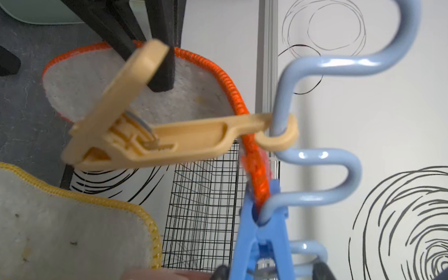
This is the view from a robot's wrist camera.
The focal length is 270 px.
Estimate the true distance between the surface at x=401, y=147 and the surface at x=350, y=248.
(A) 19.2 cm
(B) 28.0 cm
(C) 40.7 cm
A
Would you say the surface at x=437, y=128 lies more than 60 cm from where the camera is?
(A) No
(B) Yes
A
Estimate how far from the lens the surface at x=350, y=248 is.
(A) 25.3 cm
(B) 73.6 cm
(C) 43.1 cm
C
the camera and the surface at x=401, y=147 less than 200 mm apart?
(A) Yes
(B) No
B
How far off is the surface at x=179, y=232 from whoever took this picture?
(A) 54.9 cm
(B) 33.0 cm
A
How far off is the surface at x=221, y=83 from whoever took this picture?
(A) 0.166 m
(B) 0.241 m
A
